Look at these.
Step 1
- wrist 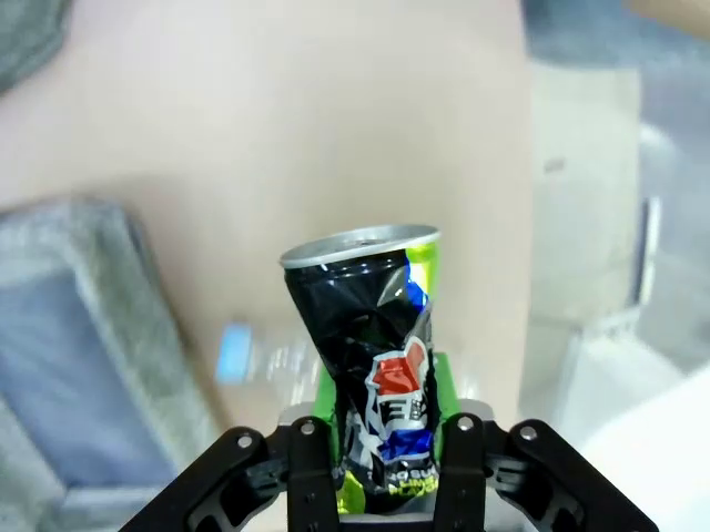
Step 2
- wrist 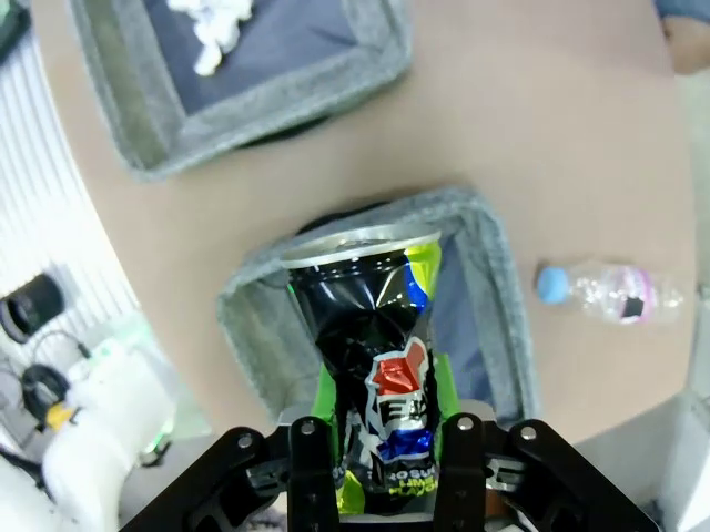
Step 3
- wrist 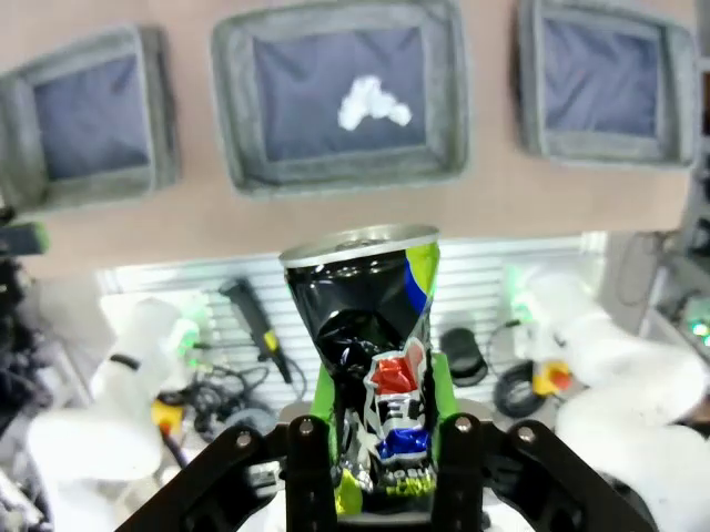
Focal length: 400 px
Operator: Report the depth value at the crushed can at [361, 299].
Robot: That's 11.3 cm.
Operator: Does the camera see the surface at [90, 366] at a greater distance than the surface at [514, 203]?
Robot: yes
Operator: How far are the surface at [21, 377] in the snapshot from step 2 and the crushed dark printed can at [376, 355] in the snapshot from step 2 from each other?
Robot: That's roughly 86.7 cm.
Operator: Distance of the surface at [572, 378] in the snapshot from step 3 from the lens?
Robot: Maybe 75.4 cm.
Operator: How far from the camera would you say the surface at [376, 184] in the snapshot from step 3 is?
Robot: Maybe 45.5 cm.
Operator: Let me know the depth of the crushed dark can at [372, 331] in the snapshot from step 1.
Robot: Around 10.9 cm.
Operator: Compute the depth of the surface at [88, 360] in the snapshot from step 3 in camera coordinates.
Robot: 178.7 cm from the camera.
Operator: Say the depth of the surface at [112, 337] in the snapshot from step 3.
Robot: Roughly 172.1 cm.
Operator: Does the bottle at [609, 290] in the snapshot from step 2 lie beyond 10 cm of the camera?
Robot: yes
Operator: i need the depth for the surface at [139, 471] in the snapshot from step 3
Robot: Looks like 47.2 cm.
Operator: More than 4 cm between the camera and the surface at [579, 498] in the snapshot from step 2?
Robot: yes
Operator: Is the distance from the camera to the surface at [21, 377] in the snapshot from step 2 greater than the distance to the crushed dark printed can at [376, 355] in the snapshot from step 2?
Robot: yes
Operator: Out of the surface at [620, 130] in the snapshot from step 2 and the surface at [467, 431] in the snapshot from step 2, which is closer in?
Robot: Going with the surface at [467, 431] in the snapshot from step 2.
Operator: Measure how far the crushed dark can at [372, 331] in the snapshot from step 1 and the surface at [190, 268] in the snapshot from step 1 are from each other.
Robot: Best guess: 16.3 cm.
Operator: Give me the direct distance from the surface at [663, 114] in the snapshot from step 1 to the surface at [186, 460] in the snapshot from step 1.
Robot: Estimated: 178.1 cm.
